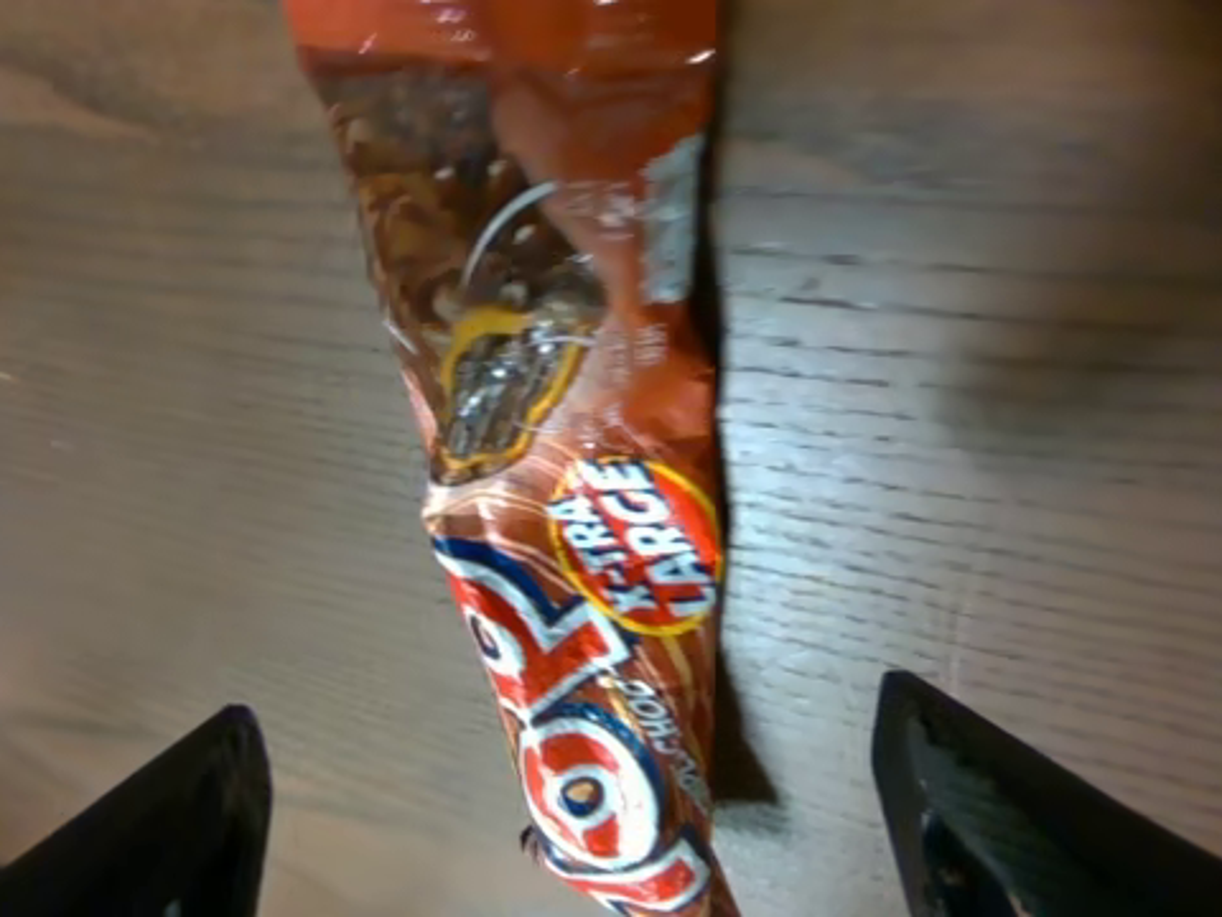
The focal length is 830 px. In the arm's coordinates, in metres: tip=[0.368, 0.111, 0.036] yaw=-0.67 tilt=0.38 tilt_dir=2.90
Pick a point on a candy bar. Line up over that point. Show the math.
Candy bar: pixel (553, 513)
Going straight down, the gripper lands at: (617, 587)
Gap right in the picture ~ -0.009 m
Gap up in the picture ~ 0.013 m
Picture right, in the arm's axes = (cos(yaw), sin(yaw)) = (cos(-0.67), sin(-0.67)) = (0.784, -0.621)
Picture up, in the arm's axes = (-sin(yaw), cos(yaw)) = (0.621, 0.784)
Move = gap right * picture right + gap up * picture up = -0.009 * (0.784, -0.621) + 0.013 * (0.621, 0.784) = (0.001, 0.016) m
Target = tip + move = (0.368, 0.111) + (0.001, 0.016) = (0.369, 0.127) m
Distance to move = sqrt(0.001**2 + 0.016**2) = 0.016 m
Already lined up (within 0.02 m)? 0.016 < 0.02, so yes
